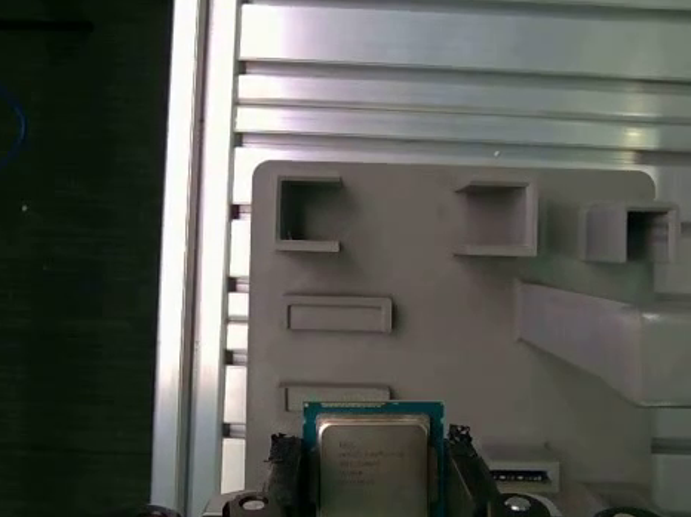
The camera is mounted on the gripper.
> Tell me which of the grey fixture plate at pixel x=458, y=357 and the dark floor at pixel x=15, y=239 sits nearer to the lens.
The grey fixture plate.
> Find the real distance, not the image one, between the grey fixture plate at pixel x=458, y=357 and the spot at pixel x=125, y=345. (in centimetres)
Approx. 100.2 cm.
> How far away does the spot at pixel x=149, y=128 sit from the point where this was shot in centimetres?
Approx. 116.6 cm.
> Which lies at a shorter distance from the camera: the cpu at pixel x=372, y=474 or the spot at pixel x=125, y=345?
The cpu at pixel x=372, y=474.
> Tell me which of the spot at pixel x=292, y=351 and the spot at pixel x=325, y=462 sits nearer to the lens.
The spot at pixel x=325, y=462.
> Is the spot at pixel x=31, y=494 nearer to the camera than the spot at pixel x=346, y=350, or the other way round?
The spot at pixel x=346, y=350.
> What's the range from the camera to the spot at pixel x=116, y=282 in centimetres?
Approx. 117.4 cm.
